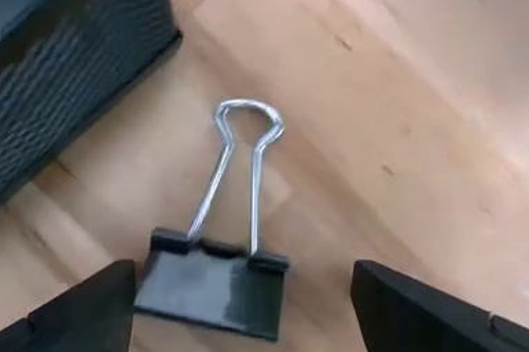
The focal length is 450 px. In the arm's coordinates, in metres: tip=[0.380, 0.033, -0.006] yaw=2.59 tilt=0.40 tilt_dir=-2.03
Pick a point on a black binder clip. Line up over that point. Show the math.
Black binder clip: at (213, 288)
Where the gripper would land: (251, 276)
Error right in the image ≈ -0.010 m
Error up in the image ≈ -0.004 m
Image right, in the arm's axes = (cos(yaw), sin(yaw)) = (cos(2.59), sin(2.59)) = (-0.852, 0.524)
Image up, in the arm's axes = (-sin(yaw), cos(yaw)) = (-0.524, -0.852)
Move = error right × image right + error up × image up = -0.010 × (-0.852, 0.524) + (-0.004) × (-0.524, -0.852) = (0.011, -0.002) m
Goal = tip + move = (0.380, 0.033) + (0.011, -0.002) = (0.391, 0.031) m
Distance to move = √(0.011² + (-0.002)²) = 0.011 m
Lined up before the move (within 0.02 m)? 0.011 < 0.02, so yes
